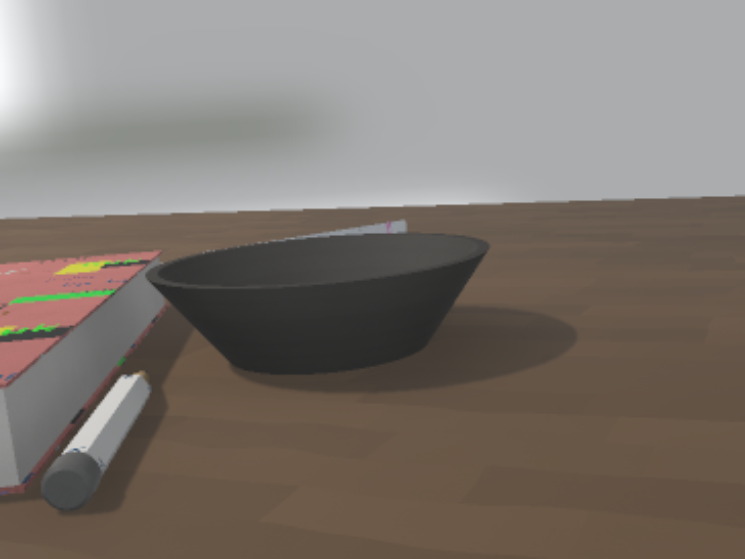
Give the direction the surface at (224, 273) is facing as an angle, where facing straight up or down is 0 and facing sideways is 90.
54 deg
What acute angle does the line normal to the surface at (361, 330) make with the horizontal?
36 deg
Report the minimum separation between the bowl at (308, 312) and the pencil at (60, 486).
2.1 centimeters
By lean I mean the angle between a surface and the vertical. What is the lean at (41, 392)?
0 deg
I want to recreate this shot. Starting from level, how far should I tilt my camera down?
9 deg
